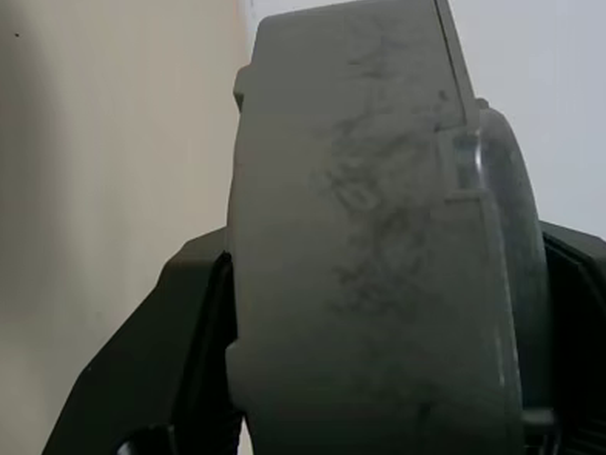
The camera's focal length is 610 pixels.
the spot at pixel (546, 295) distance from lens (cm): 7.2
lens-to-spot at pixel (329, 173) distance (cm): 7.1
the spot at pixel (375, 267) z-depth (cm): 6.5
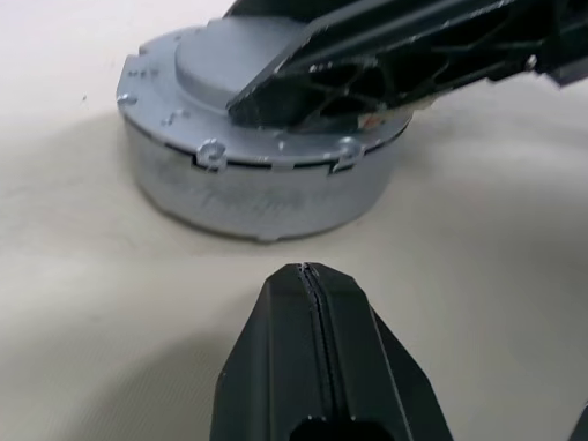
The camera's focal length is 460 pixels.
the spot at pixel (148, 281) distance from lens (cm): 11.6
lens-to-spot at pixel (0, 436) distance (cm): 8.2
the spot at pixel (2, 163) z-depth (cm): 14.0
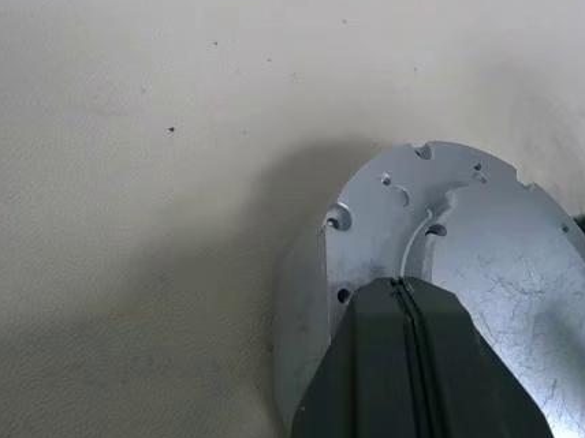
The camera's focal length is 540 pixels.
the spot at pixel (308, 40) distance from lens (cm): 16.7
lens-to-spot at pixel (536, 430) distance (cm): 5.8
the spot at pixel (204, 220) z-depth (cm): 12.8
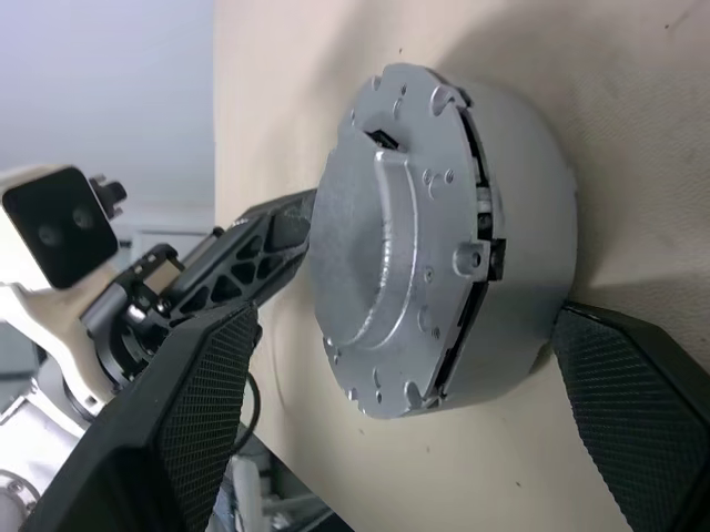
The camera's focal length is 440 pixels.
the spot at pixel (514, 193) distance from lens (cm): 8.1
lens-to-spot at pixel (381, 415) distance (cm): 10.3
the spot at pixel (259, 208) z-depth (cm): 14.3
